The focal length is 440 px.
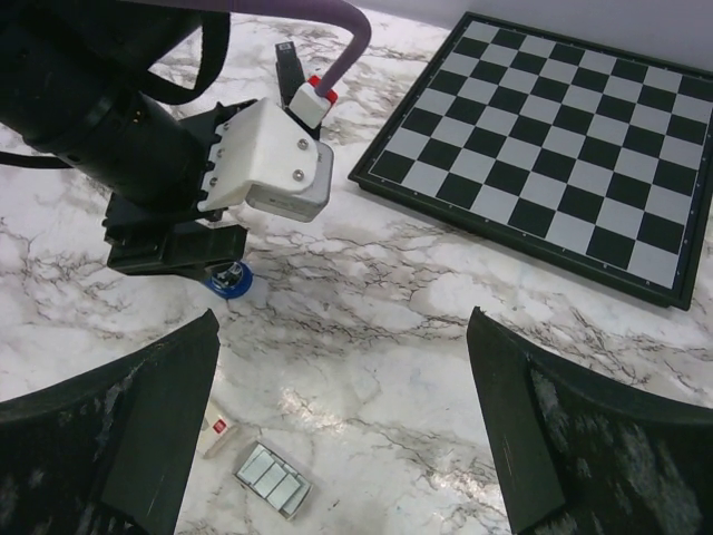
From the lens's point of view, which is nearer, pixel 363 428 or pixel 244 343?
pixel 363 428

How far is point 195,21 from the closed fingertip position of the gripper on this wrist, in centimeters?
15.6

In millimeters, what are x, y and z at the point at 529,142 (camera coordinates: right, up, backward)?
(174, 130, -445)

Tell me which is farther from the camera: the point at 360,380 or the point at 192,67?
the point at 192,67

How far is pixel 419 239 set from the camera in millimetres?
419

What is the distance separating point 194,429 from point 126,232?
0.19 meters

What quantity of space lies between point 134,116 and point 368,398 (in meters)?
0.25

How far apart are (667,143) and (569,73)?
0.441ft

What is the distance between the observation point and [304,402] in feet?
1.14

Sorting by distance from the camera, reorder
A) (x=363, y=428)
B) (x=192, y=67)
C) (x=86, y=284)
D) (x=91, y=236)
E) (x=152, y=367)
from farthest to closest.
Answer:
(x=192, y=67) → (x=91, y=236) → (x=86, y=284) → (x=363, y=428) → (x=152, y=367)

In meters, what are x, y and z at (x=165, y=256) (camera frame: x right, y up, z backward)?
(-0.120, 0.008, -0.269)

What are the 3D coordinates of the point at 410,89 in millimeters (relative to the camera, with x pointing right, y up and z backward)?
(58, 204, -494)

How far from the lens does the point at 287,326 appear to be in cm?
38.1

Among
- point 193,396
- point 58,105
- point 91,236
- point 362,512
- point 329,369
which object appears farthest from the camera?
point 91,236

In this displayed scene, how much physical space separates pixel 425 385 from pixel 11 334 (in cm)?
37.1

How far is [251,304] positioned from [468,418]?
208mm

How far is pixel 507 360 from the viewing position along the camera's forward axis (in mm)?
110

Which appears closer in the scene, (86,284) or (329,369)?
(329,369)

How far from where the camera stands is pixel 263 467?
31.5 cm

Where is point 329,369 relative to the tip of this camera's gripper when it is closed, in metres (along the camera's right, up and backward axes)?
(-0.019, -0.062, -0.212)

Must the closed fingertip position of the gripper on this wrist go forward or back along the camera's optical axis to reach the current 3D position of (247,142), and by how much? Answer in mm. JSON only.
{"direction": "forward", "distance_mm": 83}

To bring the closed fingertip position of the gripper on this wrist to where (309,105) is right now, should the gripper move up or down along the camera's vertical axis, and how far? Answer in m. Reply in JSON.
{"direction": "up", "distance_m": 0.109}

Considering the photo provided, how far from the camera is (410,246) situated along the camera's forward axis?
41.5 cm

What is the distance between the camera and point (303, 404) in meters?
0.35

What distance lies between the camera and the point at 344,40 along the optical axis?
0.58 meters

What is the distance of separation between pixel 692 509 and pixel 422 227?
378 mm

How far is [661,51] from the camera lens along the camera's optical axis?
501mm
